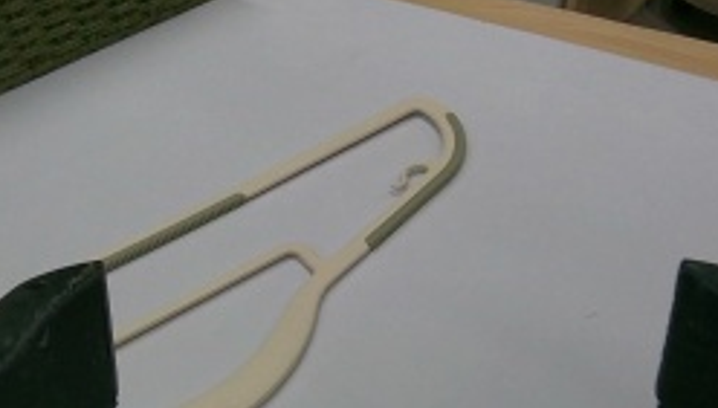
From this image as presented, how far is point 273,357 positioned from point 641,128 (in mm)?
246

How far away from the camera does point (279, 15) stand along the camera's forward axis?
1.707 ft

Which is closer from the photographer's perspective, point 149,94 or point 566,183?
point 566,183

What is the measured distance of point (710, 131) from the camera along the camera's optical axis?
357mm

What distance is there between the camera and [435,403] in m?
0.231

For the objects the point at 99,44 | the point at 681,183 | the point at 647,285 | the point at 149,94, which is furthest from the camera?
the point at 99,44

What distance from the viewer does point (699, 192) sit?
317 mm

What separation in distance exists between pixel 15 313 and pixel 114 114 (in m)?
0.366

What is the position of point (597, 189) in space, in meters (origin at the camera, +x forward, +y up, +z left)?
(0.323, 0.007, -0.120)

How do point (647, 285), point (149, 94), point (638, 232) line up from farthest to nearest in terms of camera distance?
point (149, 94) → point (638, 232) → point (647, 285)

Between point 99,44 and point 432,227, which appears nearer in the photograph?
point 432,227

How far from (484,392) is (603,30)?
0.365 m

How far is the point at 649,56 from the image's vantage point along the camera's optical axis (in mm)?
465

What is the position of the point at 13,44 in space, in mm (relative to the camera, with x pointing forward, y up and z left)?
(435, 111, 242)

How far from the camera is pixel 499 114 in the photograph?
0.383 meters

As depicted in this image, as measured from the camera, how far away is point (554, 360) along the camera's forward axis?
243 millimetres

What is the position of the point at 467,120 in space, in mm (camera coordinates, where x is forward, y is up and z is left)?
(382, 49, -64)

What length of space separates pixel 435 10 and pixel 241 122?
0.204m

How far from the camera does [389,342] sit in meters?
0.254

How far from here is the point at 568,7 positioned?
1532mm

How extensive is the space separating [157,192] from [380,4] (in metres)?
0.271

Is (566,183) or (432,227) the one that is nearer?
(432,227)

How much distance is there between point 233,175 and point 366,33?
7.39 inches
